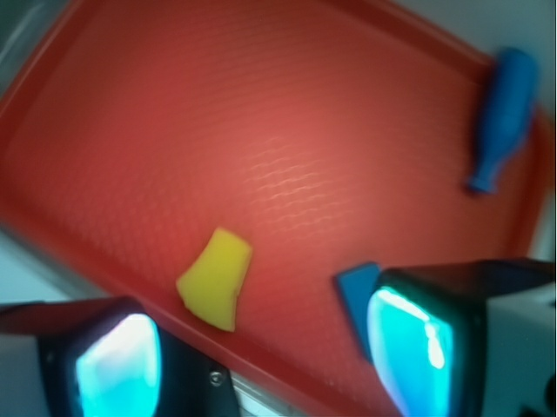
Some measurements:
- How far away from the viewer does the point at (402, 63) sit?
- Its depth is about 24.2 cm.
- Is it more than 44 cm from the camera to the point at (480, 107)? (yes/no)
- no
- Measure the straight-line distance from the point at (52, 106) to the point at (480, 107).
- Around 36.8 cm, point to point.
